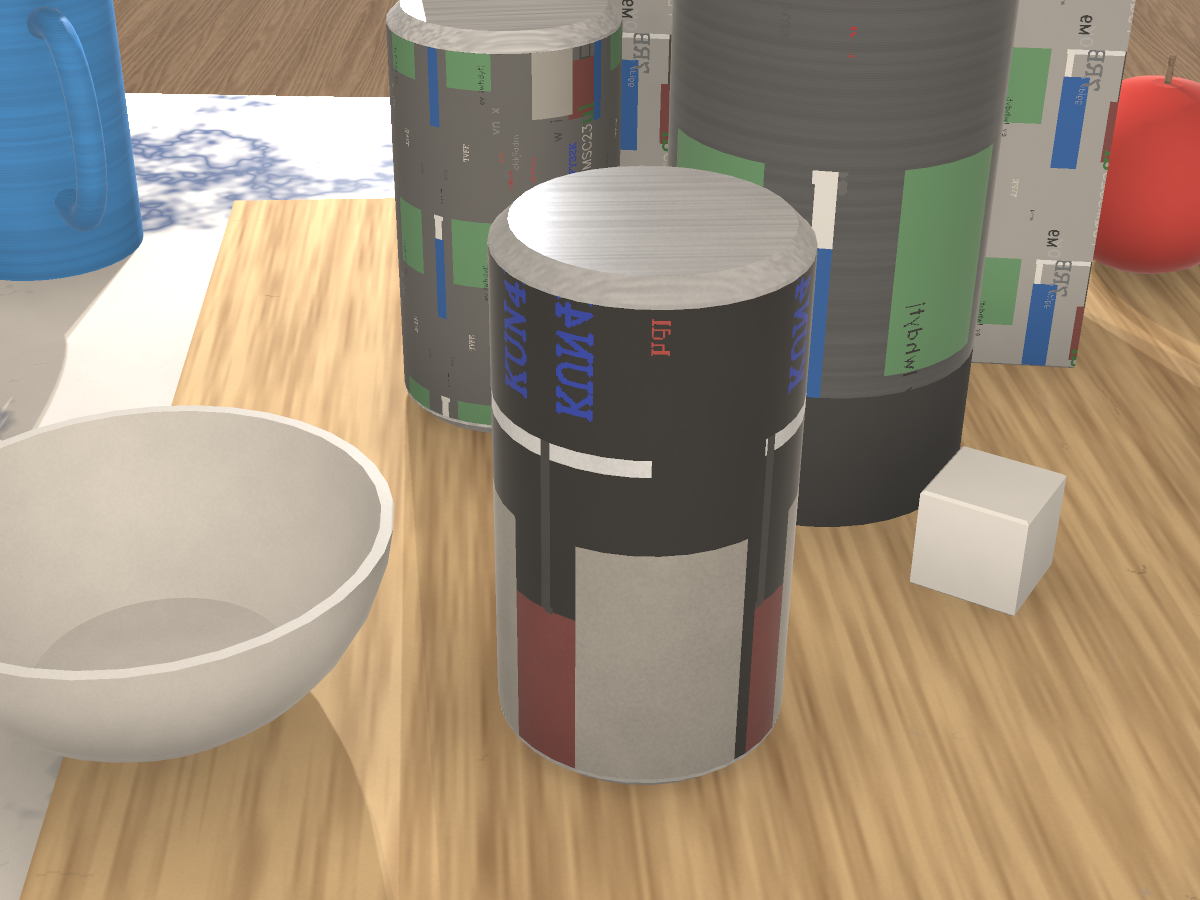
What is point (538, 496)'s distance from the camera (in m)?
0.347

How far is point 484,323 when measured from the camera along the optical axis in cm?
49.3

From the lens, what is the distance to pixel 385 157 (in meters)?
0.726

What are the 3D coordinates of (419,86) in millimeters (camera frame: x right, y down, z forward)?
(-49, -99, 467)

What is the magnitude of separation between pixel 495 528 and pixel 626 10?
205 millimetres

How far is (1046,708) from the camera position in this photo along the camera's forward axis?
404mm

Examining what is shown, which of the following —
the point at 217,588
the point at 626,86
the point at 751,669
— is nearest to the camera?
the point at 751,669

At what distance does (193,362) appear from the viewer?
55.4 centimetres

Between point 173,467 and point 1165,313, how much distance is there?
34.6 centimetres

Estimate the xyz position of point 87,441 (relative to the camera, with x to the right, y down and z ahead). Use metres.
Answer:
(-0.127, -0.002, 0.427)

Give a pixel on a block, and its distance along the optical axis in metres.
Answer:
(987,529), 0.428 metres

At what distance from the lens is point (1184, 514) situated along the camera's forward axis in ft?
1.573

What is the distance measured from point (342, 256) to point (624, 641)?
31.2 cm

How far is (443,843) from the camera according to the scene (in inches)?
14.25

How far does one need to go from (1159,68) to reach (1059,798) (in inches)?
115.72

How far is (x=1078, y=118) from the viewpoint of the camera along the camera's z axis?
516mm

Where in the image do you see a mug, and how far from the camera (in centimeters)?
(42, 146), 59.1 centimeters

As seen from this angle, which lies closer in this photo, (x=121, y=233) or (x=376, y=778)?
(x=376, y=778)

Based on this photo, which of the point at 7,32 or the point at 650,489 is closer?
the point at 650,489
